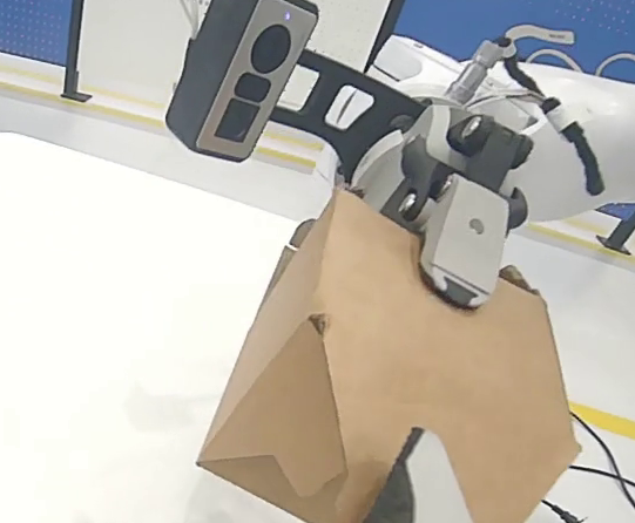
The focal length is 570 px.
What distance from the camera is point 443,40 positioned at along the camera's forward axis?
3.026 m

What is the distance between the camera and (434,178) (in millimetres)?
234

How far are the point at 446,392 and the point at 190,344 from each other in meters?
0.326

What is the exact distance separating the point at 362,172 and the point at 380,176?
0.038 metres

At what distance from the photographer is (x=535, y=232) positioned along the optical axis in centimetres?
349.7

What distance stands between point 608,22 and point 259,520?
315.9 cm

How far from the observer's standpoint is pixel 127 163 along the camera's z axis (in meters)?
2.509

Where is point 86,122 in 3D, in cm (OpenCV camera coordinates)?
(-112.2, -72.9, 285.1)

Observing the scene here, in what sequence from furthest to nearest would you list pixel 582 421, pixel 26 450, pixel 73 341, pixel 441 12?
pixel 441 12 → pixel 582 421 → pixel 73 341 → pixel 26 450

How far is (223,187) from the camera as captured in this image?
260.4 centimetres

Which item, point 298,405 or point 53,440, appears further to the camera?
point 53,440

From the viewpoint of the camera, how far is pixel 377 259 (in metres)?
0.193

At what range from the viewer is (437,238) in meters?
0.203

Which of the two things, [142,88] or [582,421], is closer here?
[582,421]

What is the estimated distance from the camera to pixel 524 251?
3169 mm

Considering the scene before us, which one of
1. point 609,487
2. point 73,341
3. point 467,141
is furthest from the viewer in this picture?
point 609,487

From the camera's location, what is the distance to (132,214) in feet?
2.069

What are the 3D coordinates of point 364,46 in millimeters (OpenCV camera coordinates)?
(183, -970, 3080)

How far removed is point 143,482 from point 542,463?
0.749 ft

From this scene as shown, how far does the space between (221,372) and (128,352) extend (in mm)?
75

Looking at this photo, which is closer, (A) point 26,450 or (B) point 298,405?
(B) point 298,405

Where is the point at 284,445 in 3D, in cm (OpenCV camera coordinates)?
(-0.7, 5.0, 15.8)

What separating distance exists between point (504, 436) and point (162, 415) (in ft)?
0.857
